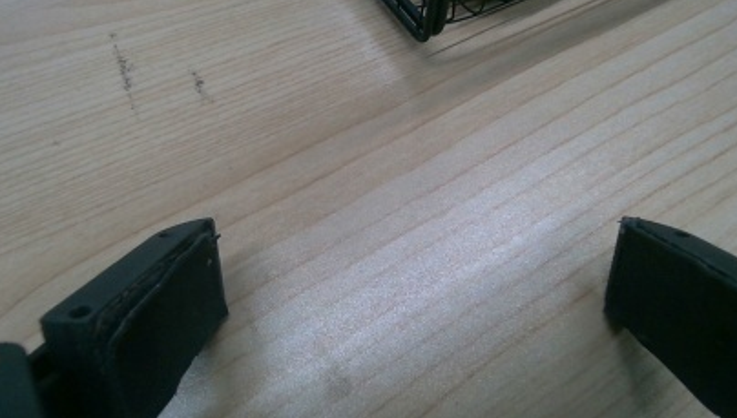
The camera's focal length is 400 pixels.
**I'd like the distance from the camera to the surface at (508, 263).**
10.2 cm

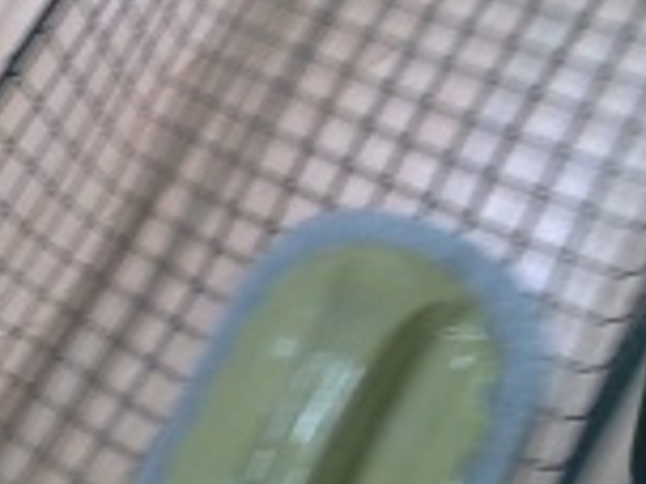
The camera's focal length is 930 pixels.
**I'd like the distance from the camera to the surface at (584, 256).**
25.5 cm

